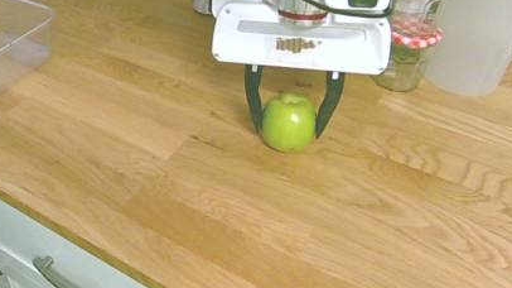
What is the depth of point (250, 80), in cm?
60.0
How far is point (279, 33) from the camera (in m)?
0.555
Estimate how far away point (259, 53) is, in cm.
57.2
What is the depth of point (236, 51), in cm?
57.7
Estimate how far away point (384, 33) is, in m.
0.523
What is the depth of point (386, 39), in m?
0.526
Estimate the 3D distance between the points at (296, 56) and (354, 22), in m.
0.073
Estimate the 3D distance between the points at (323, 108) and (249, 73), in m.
0.099
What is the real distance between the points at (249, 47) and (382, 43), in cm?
14.4
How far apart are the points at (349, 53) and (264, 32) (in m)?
0.097
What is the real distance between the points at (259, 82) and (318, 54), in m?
0.079
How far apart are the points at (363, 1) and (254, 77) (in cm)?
15.3
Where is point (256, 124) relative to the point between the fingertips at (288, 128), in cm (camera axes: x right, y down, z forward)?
-4.1, -0.5, -0.4
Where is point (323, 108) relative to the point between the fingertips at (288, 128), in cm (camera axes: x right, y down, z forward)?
3.5, -2.6, -3.7
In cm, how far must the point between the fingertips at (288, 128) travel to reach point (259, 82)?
7.9
